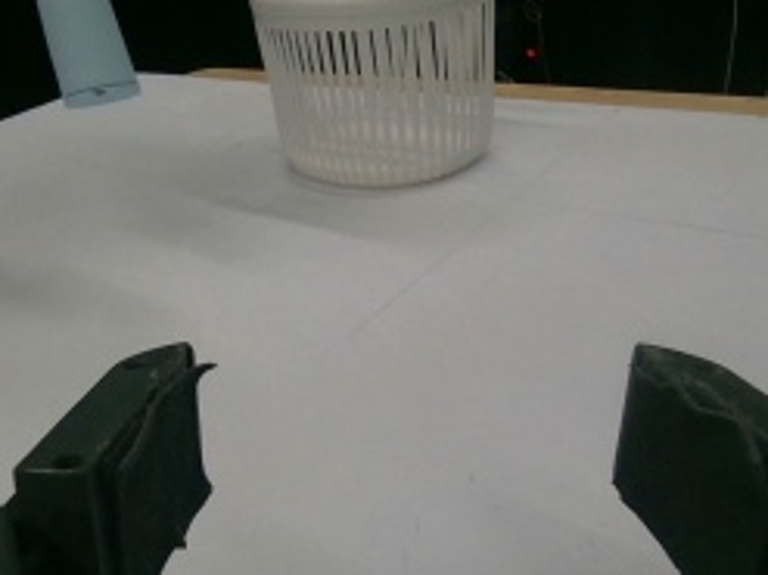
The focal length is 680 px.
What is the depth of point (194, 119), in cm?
52.1
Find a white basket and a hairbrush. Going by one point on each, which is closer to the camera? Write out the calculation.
White basket: at (377, 94), depth ≈ 32.7 cm
Hairbrush: at (85, 48), depth ≈ 24.9 cm
Depths: 24.9 < 32.7
Closer: hairbrush
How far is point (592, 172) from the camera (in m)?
0.345
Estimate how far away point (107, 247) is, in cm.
35.3
